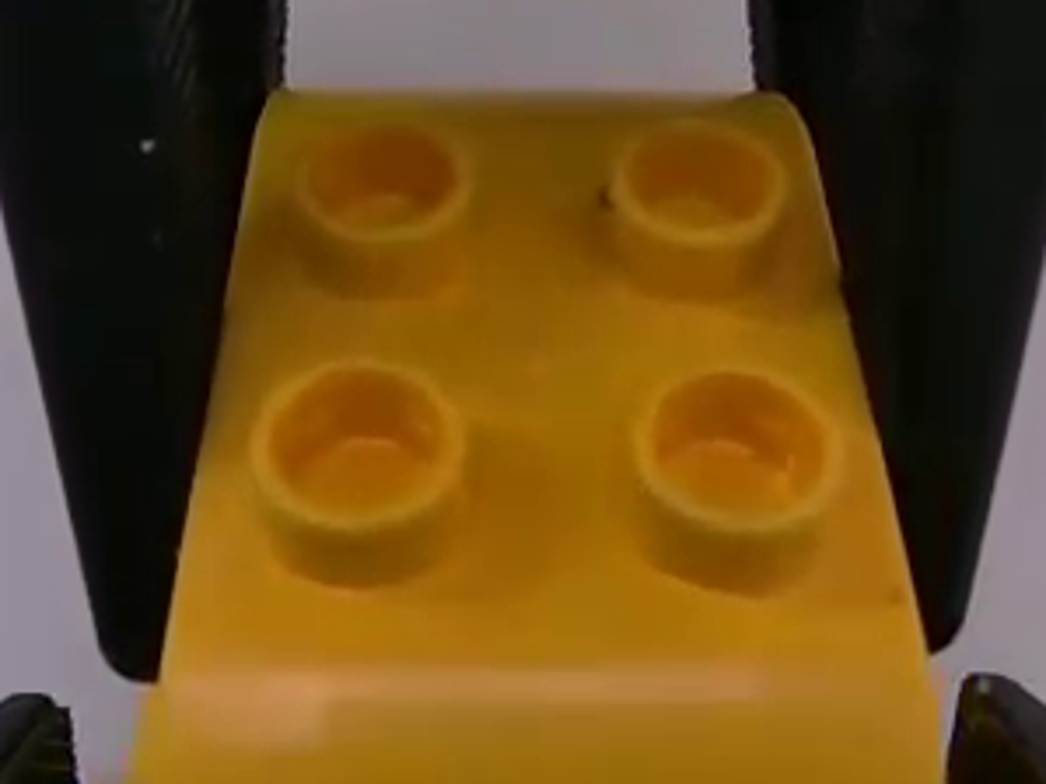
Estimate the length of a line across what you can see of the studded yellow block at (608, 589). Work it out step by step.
Physical size ≈ 3.3 cm
Endpoints: (176, 589), (907, 589)
Size in pixels = 907 - 176 = 731 px
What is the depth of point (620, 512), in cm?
6.3
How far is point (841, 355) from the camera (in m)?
0.070
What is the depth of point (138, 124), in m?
0.064
